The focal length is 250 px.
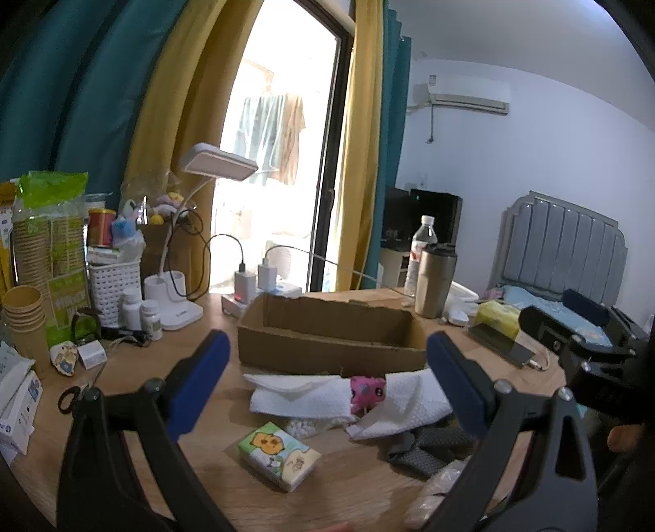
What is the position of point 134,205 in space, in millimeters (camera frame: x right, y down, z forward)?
(-405, -125, 406)

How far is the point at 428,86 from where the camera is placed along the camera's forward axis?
5.996ft

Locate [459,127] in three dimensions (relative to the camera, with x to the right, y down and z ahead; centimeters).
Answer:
(126.1, -129.8, 186.8)

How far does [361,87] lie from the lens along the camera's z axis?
1.006 m

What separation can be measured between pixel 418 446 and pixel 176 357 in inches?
13.24

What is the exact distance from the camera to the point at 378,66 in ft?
3.361

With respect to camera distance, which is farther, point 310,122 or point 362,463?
point 310,122

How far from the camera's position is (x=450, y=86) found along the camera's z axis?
1.705 m

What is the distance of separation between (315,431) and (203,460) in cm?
12.1

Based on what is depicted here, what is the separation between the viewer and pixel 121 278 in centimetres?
31.0

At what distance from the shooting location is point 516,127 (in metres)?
1.543

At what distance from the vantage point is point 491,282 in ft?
6.278

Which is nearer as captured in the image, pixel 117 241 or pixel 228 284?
pixel 117 241

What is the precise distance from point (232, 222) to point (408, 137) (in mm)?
1875

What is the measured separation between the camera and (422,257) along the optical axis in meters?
0.538

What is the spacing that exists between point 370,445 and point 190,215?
0.589m

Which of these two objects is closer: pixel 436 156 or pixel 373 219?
pixel 373 219
